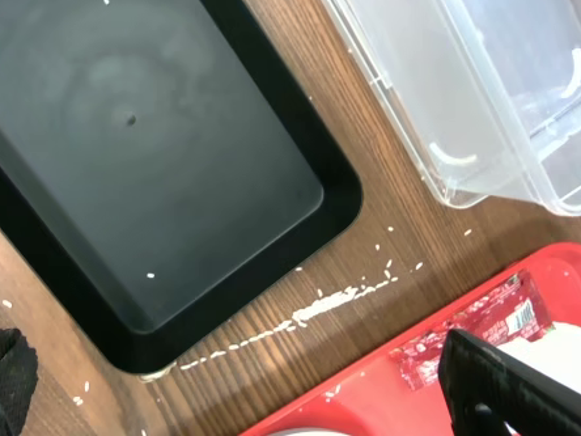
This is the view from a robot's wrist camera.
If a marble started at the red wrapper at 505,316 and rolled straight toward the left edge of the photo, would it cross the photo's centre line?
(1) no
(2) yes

(2)

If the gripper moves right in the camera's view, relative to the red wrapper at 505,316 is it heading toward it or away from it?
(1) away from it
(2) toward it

(2)

